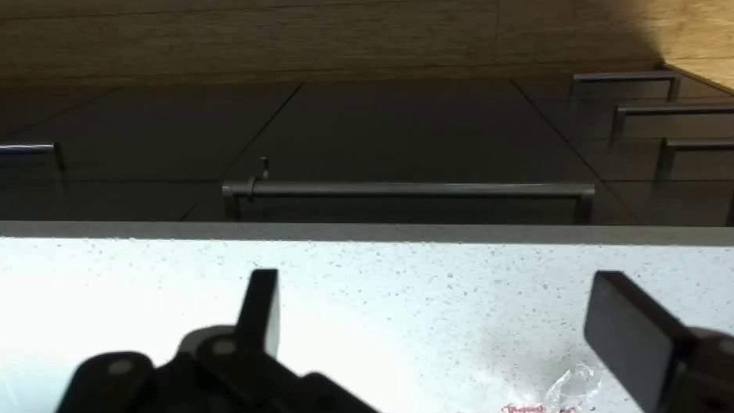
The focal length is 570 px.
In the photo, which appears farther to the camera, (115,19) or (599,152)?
(115,19)

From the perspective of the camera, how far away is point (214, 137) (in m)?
0.815

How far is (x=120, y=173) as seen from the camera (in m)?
0.666

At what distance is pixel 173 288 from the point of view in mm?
486

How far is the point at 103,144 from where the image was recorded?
2.579 feet

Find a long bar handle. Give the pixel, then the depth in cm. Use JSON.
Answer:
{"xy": [421, 190], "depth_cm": 52.5}

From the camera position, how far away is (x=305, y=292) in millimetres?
483

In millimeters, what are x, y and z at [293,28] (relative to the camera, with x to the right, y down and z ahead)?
(-162, -388, 1263)

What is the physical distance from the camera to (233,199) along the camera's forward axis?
0.543 meters

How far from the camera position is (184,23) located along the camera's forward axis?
126.5 cm

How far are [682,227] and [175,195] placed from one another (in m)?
0.468

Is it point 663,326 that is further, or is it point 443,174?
point 443,174

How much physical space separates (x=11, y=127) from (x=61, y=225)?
20.70 inches

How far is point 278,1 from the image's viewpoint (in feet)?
4.082

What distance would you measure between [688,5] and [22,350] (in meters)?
1.315

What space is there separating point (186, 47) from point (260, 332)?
128.3cm

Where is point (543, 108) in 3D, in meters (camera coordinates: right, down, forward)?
(0.273, -0.152, 0.927)

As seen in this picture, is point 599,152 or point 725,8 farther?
point 725,8
